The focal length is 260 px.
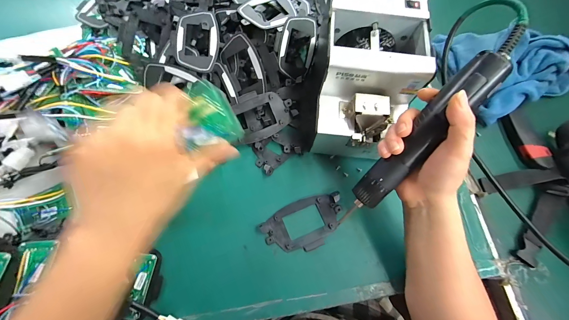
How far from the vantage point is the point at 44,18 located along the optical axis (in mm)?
672

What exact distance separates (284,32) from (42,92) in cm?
36.3

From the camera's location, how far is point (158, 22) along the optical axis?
0.403 metres

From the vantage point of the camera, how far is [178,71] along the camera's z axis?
37.0 cm

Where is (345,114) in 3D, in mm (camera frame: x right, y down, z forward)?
(79, -59, 334)

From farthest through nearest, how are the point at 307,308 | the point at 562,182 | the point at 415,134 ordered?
the point at 562,182
the point at 307,308
the point at 415,134

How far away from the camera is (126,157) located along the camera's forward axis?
0.624ft

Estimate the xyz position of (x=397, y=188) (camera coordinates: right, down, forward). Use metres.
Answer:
(0.132, 0.034, 0.299)

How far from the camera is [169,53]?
1.277 ft

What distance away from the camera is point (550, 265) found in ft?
1.176

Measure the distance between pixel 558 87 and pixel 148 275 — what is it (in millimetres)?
734

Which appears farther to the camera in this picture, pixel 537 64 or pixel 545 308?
pixel 537 64

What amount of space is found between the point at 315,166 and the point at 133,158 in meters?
0.261

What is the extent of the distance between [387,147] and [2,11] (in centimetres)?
89.9

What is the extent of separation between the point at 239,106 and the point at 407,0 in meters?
0.259

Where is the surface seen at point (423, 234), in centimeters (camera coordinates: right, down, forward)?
(15.8, 8.4, 28.9)

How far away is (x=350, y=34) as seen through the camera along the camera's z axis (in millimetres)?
356

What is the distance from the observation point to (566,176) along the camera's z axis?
0.400 m

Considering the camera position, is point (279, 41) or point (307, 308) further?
point (279, 41)

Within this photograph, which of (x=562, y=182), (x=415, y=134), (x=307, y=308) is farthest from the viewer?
(x=562, y=182)

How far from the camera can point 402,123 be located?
0.276 m

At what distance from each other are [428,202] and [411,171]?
37 millimetres

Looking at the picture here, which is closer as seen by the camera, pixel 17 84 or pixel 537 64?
pixel 17 84
